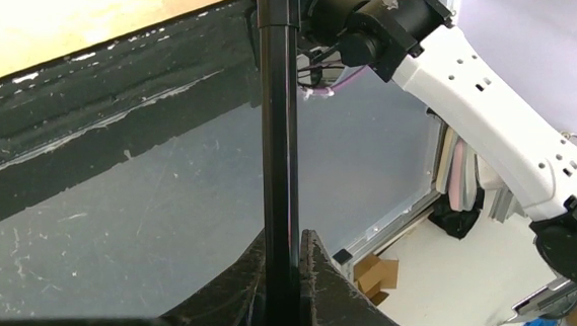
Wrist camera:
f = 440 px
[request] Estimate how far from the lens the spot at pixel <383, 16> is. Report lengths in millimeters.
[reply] That's 389 mm.
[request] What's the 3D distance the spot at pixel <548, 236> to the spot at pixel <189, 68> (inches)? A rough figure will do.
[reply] Around 14 in.
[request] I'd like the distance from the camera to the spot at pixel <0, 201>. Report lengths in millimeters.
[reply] Roughly 379 mm from the viewpoint.
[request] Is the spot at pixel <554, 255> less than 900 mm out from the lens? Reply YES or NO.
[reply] YES
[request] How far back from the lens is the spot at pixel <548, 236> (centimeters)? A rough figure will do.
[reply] I'd estimate 36 cm.
